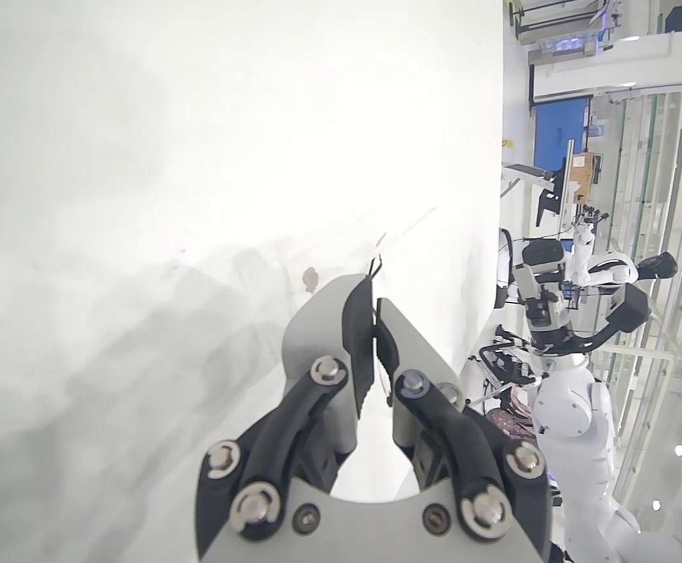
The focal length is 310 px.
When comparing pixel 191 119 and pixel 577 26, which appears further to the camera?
pixel 577 26

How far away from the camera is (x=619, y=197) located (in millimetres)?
4424

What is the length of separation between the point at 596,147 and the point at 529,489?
6.33 m

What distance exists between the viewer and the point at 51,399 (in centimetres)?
8.2

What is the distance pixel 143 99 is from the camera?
0.310 ft

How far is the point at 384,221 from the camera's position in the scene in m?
0.23

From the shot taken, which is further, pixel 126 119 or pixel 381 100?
pixel 381 100

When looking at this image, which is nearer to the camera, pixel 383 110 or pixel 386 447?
pixel 383 110

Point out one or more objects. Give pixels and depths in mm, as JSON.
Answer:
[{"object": "table", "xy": [211, 119], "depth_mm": 113}]

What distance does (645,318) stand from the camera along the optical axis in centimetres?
30.6

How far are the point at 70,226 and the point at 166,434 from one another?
7.1cm

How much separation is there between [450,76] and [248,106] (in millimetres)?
278

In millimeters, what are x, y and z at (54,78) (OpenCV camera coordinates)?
(-69, -49, 78)

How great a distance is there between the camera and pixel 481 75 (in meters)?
0.41

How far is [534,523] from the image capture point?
54 millimetres

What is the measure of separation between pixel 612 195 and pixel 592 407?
5927mm

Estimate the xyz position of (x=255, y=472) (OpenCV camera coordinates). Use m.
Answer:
(-0.018, 0.041, 0.064)

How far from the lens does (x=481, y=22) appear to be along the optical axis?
0.40 metres
